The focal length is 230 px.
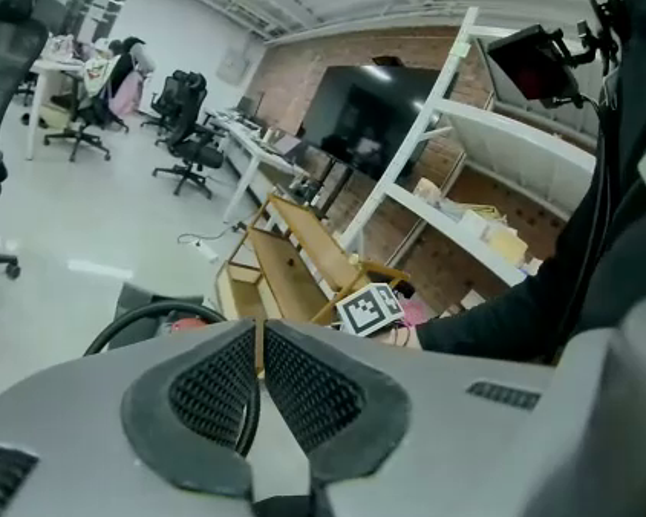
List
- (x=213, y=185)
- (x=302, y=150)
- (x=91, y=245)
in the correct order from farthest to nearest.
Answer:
(x=213, y=185)
(x=302, y=150)
(x=91, y=245)

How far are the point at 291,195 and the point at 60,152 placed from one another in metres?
2.16

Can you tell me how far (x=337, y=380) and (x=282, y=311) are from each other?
2.732ft

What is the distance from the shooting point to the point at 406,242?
5.123ft

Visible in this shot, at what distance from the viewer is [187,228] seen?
1.58 meters

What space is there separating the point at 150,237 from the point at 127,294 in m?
0.91

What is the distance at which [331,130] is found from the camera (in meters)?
1.62

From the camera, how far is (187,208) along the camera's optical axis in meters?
1.79

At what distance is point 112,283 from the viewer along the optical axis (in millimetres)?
853

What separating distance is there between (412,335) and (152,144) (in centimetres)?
358.6

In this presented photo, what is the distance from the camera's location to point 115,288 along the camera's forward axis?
85.1 centimetres

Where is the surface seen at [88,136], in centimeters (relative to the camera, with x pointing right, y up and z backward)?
(-218.5, 108.0, -125.9)

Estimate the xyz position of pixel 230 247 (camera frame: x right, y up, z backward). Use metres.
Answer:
(-0.734, 0.076, -1.766)

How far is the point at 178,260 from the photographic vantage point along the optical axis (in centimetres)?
128.6

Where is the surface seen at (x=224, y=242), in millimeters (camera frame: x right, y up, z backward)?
(-786, 112, -1756)

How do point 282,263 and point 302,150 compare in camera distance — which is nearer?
point 282,263

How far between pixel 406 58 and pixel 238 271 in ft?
7.47

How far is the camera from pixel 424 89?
1101 mm

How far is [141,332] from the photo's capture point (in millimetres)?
609

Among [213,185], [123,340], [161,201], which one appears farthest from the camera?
[213,185]

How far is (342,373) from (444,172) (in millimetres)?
1715

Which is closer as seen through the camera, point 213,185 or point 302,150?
point 302,150
